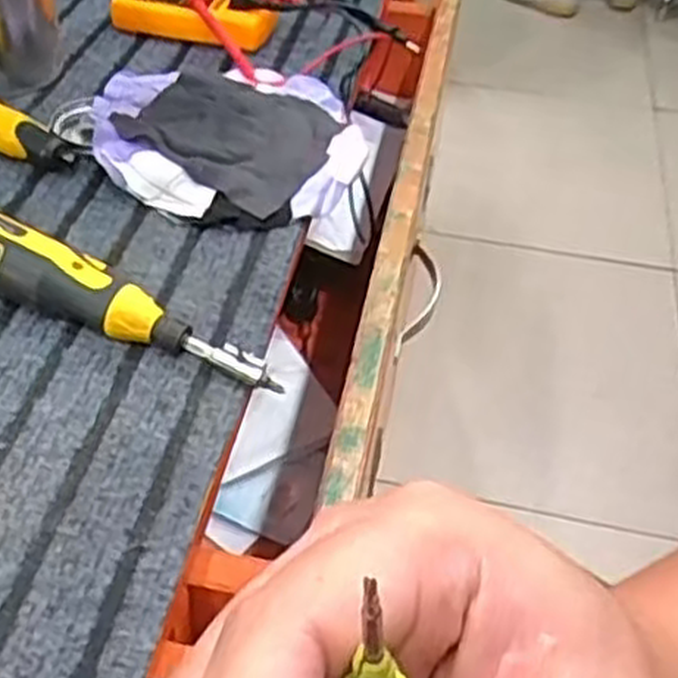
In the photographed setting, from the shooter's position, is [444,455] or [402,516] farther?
[444,455]

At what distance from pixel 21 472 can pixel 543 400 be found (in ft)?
3.855

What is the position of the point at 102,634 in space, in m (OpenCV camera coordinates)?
(-0.086, 0.107, 0.340)

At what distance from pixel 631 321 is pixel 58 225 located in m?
1.297

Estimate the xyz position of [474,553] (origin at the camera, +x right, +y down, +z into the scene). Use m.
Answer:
(0.026, 0.042, 0.187)

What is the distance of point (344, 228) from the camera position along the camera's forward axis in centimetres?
69.2

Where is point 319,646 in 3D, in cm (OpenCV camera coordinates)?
(-0.3, 5.2, 16.2)

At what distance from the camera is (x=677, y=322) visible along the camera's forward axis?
5.336 ft

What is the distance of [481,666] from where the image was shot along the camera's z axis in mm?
184

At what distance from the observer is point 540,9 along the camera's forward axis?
245.5cm

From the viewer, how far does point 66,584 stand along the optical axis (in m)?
0.353

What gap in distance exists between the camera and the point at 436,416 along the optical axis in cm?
140.9

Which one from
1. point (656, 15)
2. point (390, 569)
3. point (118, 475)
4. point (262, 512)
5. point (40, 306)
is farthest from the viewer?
point (656, 15)

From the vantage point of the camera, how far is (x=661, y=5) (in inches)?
101.73

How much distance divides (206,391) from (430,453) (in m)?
0.975

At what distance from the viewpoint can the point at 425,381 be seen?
4.692 feet

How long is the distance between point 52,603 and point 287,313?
40.6 centimetres

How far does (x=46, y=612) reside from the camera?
345mm

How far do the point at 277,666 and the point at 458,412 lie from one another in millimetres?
1284

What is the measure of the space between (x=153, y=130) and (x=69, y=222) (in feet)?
0.261

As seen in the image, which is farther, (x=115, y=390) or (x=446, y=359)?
(x=446, y=359)

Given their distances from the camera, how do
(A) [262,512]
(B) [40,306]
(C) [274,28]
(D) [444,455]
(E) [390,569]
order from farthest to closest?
(D) [444,455] > (C) [274,28] > (A) [262,512] > (B) [40,306] > (E) [390,569]

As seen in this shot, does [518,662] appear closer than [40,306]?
Yes
